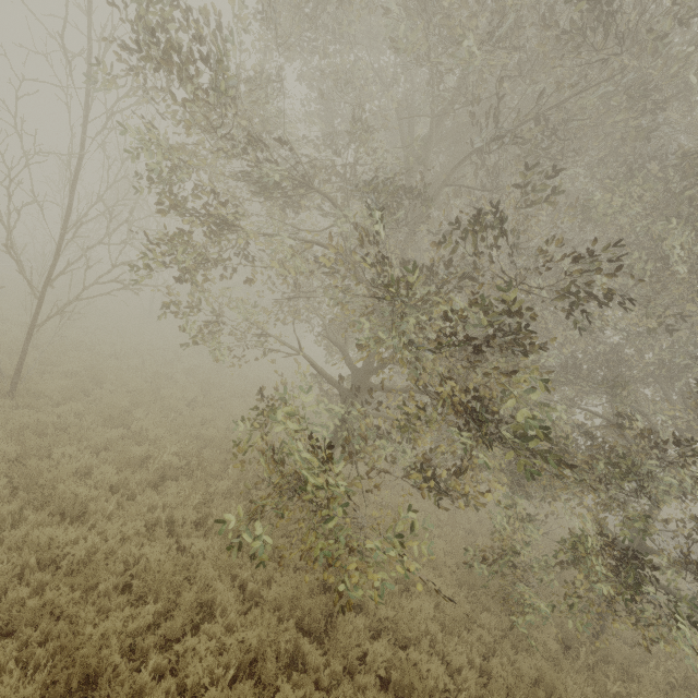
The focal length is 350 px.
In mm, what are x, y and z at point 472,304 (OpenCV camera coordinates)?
(1600, -571, 4512)

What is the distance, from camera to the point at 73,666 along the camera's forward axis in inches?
167

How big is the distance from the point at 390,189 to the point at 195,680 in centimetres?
818

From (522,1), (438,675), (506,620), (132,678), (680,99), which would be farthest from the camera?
(506,620)

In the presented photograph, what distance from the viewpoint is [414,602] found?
22.4 ft

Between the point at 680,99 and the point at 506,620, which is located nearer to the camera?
the point at 680,99

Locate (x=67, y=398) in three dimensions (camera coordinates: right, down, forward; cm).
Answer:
(-800, 141, 990)

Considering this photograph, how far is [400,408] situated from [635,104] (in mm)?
6585

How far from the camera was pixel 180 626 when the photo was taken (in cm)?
525

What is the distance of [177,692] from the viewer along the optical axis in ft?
15.2

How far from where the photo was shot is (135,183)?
22.2 meters

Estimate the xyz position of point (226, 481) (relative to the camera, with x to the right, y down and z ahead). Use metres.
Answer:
(-2.96, 3.20, 8.42)

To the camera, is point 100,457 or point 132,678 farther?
point 100,457

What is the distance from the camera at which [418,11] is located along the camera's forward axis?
7.05 m

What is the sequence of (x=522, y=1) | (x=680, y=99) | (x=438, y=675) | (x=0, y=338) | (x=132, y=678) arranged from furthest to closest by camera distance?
(x=0, y=338) > (x=680, y=99) > (x=438, y=675) > (x=522, y=1) > (x=132, y=678)

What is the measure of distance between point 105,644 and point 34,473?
3853 millimetres

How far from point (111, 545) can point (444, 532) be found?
27.6 feet

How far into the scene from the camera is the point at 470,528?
11.1 meters

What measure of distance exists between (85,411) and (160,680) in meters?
7.26

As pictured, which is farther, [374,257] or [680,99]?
[680,99]

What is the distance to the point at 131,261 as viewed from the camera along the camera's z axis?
30.2 ft

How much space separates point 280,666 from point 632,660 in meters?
7.88

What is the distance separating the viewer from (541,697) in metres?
5.71
